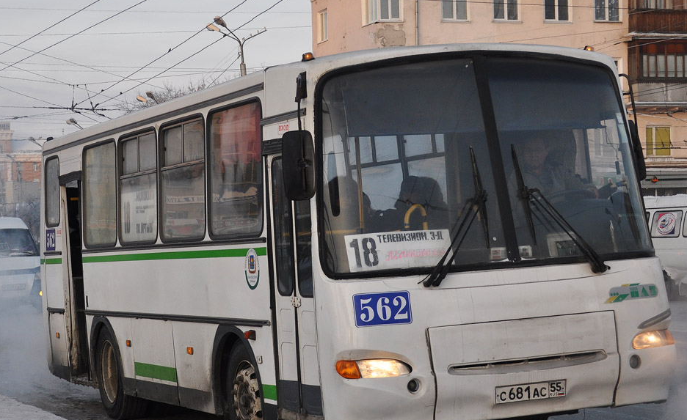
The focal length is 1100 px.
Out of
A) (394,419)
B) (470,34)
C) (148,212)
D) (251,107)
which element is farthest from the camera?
(470,34)

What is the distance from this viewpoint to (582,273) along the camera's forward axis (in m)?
6.99

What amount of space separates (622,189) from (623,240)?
36cm

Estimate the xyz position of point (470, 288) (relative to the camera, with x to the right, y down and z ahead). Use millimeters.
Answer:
(776, 481, 6759)

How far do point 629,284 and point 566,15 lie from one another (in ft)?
156

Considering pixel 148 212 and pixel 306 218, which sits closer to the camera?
pixel 306 218

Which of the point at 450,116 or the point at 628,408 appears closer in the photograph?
the point at 450,116

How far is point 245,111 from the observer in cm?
815

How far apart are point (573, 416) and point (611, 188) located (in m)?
3.04

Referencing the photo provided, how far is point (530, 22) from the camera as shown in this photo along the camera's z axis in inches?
2046

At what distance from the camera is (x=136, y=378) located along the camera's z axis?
33.5ft

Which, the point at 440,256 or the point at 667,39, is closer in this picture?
the point at 440,256

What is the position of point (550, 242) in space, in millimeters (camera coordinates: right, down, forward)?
(1317, 205, 7021)

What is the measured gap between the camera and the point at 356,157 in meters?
6.96

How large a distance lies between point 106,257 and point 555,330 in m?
5.42

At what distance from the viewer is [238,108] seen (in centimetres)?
824

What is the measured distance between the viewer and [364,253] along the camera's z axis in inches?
268

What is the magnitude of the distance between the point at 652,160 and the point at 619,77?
48591 mm

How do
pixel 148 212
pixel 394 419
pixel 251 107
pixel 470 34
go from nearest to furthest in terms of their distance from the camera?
pixel 394 419 < pixel 251 107 < pixel 148 212 < pixel 470 34

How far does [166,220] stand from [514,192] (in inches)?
142

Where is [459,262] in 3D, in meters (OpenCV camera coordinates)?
(0.71, 0.32, 6.82)

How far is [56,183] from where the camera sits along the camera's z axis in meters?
12.5

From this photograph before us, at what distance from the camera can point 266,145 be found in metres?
7.72
